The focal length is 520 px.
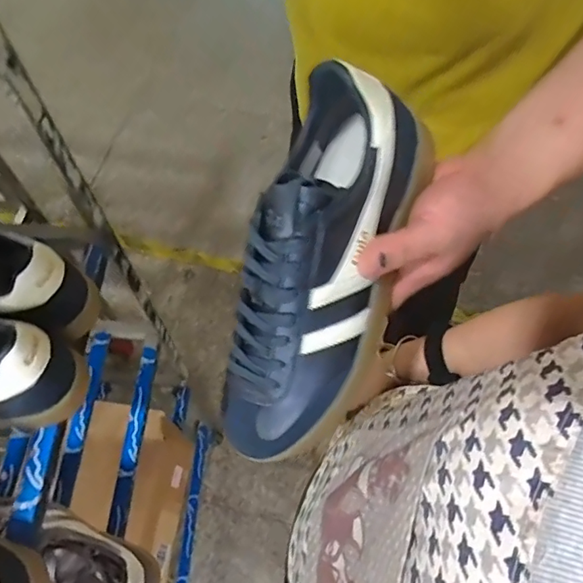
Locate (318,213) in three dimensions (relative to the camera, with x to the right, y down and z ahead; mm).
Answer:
(16, -45, 307)

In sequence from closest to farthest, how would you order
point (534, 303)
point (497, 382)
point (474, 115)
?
point (497, 382) → point (534, 303) → point (474, 115)

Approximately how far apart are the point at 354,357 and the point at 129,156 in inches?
67.86

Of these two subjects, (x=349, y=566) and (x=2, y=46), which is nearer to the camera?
(x=349, y=566)

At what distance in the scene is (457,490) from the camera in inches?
8.89

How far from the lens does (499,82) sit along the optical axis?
605mm

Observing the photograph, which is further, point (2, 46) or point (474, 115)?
point (474, 115)

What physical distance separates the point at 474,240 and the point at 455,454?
0.164 metres

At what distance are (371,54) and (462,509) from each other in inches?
18.69

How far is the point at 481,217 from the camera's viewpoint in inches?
13.55

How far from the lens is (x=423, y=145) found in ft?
1.191

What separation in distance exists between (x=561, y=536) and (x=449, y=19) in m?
0.474

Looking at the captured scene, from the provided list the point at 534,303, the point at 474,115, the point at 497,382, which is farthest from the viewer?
the point at 474,115

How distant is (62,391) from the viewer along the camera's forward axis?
0.465m

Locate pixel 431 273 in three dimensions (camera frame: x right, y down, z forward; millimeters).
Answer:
(99, -13, 367)

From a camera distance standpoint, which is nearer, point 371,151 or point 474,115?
point 371,151

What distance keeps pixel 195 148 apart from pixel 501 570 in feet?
6.166

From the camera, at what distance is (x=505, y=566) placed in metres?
0.186

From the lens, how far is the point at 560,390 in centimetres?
21.7

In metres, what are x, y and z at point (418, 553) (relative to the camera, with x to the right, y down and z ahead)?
(0.061, 0.125, 0.242)

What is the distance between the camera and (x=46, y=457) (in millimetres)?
465

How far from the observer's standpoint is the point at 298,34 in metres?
0.594

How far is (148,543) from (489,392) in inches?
29.79
